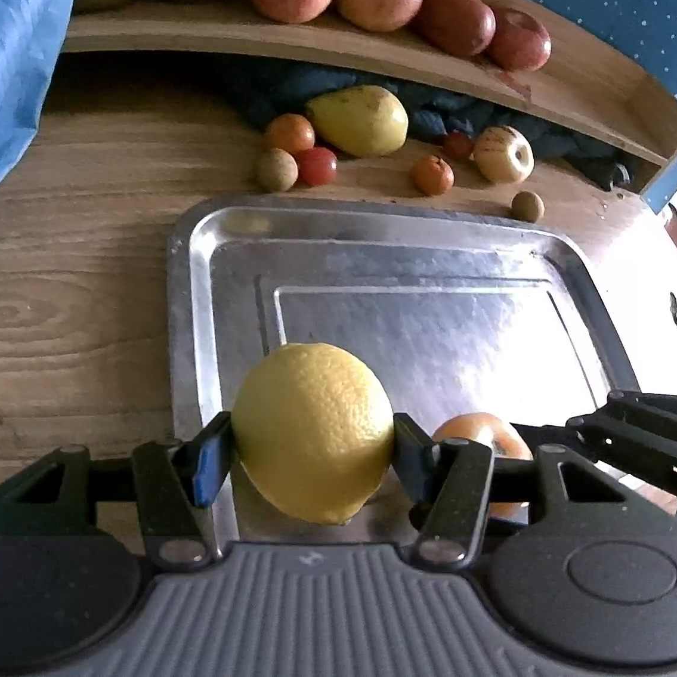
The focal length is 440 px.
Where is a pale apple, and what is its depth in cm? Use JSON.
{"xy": [504, 154], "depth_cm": 30.5}
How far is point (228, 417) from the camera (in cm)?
13.5
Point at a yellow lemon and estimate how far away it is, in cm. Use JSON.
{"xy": [313, 433], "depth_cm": 11.8}
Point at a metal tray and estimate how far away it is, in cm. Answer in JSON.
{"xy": [368, 236], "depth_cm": 25.5}
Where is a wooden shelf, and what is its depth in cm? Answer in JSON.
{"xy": [309, 36], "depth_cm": 25.8}
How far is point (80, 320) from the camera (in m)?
0.186
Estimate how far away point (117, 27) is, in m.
0.215
